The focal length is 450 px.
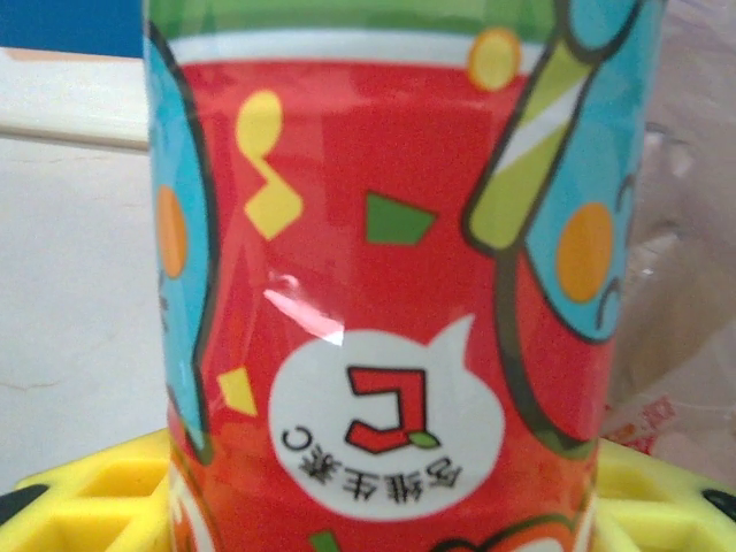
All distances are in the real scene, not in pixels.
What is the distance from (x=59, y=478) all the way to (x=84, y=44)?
1.648 feet

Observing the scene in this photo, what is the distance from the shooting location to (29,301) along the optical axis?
48.4cm

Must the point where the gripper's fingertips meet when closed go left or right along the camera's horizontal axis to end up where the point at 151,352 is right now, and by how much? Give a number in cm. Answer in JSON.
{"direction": "left", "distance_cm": 21.7}

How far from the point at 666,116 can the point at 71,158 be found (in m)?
0.620

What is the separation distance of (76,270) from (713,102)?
56.8cm

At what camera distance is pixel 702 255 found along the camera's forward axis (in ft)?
0.906

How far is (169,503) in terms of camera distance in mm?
58

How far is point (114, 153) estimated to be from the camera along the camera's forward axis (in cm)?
55.6

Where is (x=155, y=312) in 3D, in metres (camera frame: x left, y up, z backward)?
(0.218, -0.038, -0.468)

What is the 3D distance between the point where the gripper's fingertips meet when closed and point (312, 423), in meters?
0.048

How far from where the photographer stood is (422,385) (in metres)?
0.049

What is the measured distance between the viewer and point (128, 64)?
44.5 centimetres

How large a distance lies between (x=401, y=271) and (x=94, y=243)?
21.84 inches

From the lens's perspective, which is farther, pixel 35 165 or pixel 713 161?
pixel 35 165

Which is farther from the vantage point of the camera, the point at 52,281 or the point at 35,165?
the point at 35,165

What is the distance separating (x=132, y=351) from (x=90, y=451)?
0.319 ft

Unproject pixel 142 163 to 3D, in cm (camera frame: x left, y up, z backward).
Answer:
(27.2, 13.6, -54.6)

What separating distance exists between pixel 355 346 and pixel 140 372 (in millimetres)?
462

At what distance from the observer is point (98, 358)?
0.453 meters

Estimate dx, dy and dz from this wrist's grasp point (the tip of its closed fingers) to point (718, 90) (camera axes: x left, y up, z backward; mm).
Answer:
(-170, 124, -124)

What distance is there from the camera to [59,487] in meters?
0.059

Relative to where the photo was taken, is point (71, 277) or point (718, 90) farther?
point (71, 277)

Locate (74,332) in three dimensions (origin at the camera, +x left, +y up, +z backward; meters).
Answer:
(0.303, -0.059, -0.466)

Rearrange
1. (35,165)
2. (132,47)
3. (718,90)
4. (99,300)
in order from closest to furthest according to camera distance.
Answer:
(718,90) < (132,47) < (99,300) < (35,165)

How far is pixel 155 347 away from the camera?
45.3 centimetres

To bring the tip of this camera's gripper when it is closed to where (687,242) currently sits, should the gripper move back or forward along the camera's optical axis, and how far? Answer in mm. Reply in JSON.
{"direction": "forward", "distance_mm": 185}

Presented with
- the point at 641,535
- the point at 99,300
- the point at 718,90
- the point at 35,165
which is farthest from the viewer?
the point at 35,165
